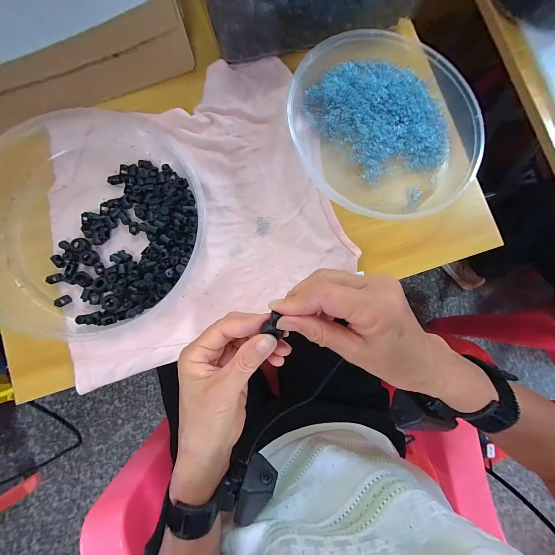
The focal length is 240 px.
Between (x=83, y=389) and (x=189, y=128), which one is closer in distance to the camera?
(x=83, y=389)

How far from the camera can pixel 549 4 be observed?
374 millimetres

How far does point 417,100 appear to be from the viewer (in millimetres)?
305

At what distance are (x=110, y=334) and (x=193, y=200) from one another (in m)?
0.17

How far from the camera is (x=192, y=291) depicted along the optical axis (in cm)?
28.3

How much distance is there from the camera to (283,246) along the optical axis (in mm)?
293

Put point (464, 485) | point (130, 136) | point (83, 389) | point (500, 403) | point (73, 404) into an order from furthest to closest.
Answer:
point (73, 404), point (464, 485), point (130, 136), point (83, 389), point (500, 403)

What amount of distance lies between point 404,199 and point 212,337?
0.28m

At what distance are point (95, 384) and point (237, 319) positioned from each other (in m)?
0.19

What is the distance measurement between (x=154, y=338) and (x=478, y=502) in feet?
1.50

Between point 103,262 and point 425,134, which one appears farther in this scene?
point 425,134

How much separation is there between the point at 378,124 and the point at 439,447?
43.1 centimetres

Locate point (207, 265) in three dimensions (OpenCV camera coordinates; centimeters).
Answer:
(-8.2, -1.4, 28.6)

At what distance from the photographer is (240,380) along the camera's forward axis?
0.19 metres

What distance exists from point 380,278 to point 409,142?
23.4 centimetres

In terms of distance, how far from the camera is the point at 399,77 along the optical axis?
30.4 cm

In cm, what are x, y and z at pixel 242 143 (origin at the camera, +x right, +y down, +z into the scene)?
(-4.4, -16.8, 30.5)

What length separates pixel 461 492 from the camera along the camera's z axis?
1.041ft

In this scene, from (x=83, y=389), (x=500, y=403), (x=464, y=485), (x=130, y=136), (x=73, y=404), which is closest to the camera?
(x=500, y=403)

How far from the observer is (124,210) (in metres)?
0.28

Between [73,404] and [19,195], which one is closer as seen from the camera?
[19,195]

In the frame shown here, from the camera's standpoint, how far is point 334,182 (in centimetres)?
30.8

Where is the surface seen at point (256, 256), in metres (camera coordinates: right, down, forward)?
(-0.025, -0.024, 0.288)
